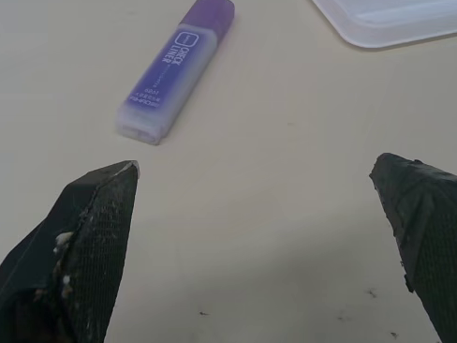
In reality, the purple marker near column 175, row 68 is 0.026 m wide.
